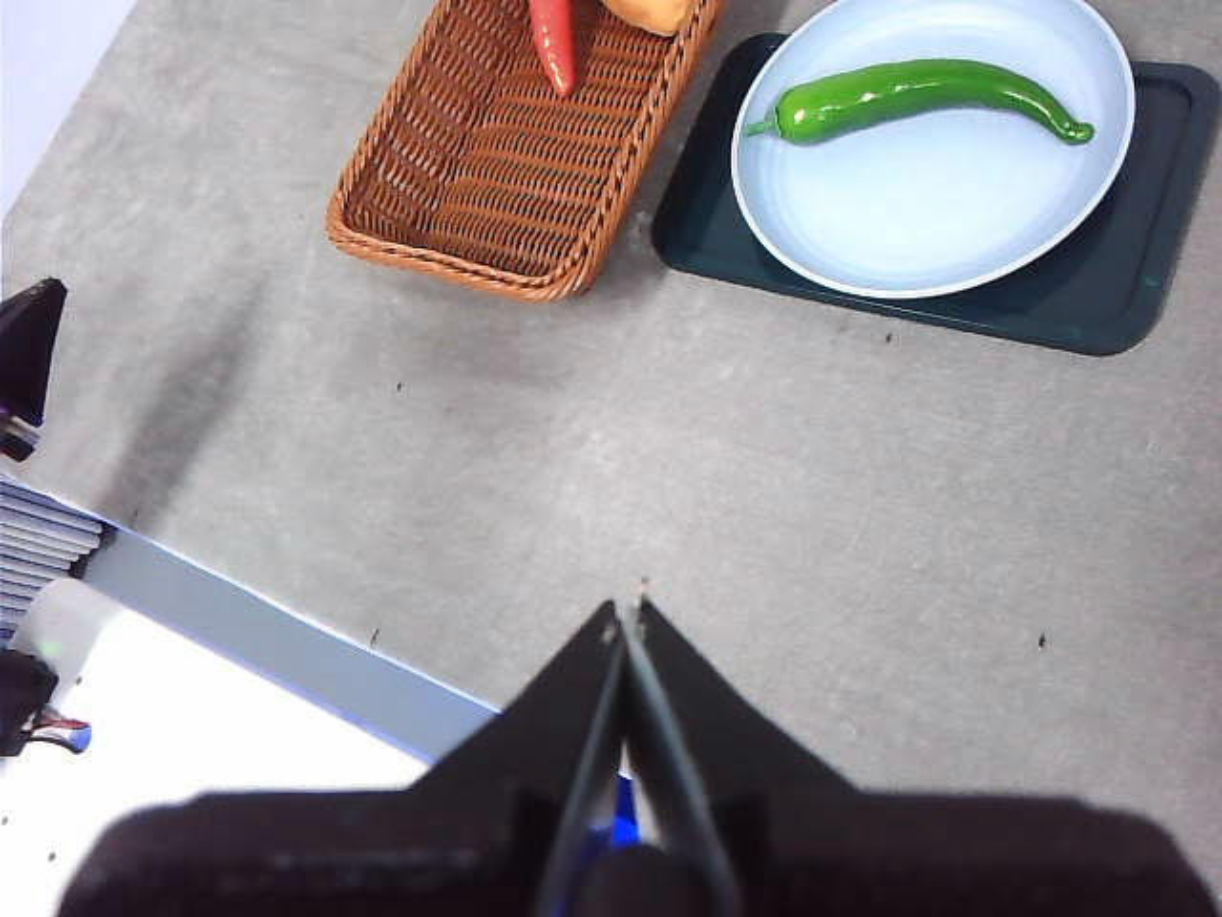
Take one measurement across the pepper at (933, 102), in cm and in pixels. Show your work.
Physical size: about 14.2 cm
Endpoints: (778, 102), (1058, 102)
Size in pixels = 1058 - 778 = 280 px
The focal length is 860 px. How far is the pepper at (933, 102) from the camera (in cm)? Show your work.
Depth = focal length * physical size / size in pixels = 860 * 14.2 / 280 = 43.6 cm
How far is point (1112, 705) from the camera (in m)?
0.364
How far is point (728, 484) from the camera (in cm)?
45.4
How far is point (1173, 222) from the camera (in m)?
0.415
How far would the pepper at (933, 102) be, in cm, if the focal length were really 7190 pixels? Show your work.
Depth = focal length * physical size / size in pixels = 7190 * 14.2 / 280 = 364.6 cm
